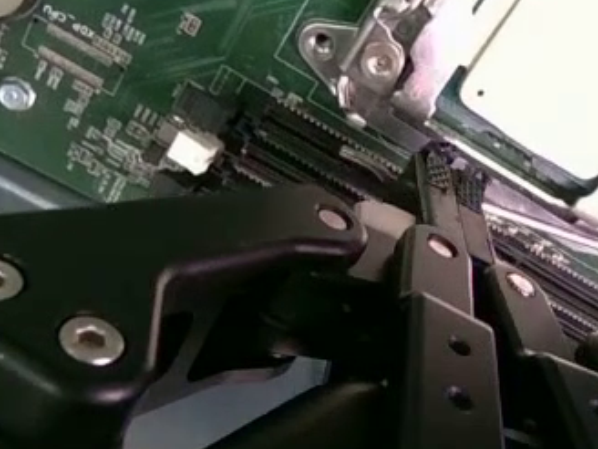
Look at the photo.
<question>What is the depth value of point (123, 13) (millimetres)? No need to be exact.</question>
<answer>158 mm</answer>
<question>Estimate the camera's range to point (82, 37). Give it in millimetres. No need to be exact.</question>
<answer>162 mm</answer>
<question>How far into the scene is point (82, 435), counting from the camera (millimetres)? No need to be exact.</question>
<answer>72 mm</answer>
<question>what is distance of point (538, 205) to the camera
Give it in millimetres. No need to be exact.</question>
<answer>165 mm</answer>
<question>Say the depth of point (19, 331). Give it in millimetres. No need to be exact.</question>
<answer>73 mm</answer>
<question>Say whether point (358, 145) is located less than 300 mm from the camera that shot this.</question>
<answer>yep</answer>
